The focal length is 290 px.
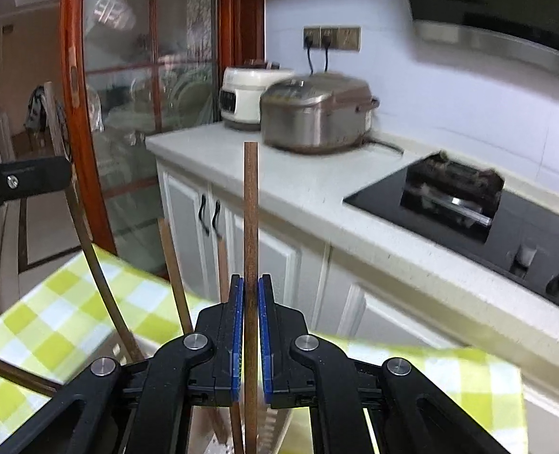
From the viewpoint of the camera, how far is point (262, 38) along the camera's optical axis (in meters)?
1.135

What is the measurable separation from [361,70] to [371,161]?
0.409m

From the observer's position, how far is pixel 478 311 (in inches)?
12.65

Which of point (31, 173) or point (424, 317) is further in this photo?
point (424, 317)

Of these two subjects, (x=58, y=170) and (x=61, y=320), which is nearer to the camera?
(x=58, y=170)

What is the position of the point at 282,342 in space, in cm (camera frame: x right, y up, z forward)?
(0.2, -3.6, 8.6)

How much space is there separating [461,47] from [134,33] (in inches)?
45.28

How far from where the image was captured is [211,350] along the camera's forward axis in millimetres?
77

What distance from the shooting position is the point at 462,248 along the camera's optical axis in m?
0.406

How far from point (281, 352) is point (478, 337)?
0.419 meters

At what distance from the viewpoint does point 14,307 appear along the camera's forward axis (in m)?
0.343

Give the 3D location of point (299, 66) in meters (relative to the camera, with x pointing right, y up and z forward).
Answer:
(0.095, 0.656, 1.085)

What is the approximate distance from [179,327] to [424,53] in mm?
969

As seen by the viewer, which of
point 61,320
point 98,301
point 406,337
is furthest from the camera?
point 406,337

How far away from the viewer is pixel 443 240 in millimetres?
425

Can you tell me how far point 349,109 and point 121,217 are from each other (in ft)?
3.320

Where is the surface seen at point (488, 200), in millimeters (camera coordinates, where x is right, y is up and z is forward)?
(406, 45, 463)

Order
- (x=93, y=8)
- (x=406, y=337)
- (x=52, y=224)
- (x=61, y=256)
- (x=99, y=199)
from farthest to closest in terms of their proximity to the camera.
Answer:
(x=52, y=224), (x=61, y=256), (x=99, y=199), (x=93, y=8), (x=406, y=337)

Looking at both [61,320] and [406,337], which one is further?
[406,337]

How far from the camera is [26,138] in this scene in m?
3.631

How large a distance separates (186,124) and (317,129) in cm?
75.8

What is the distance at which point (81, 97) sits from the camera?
0.797 meters

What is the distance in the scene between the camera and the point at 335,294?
1.826ft
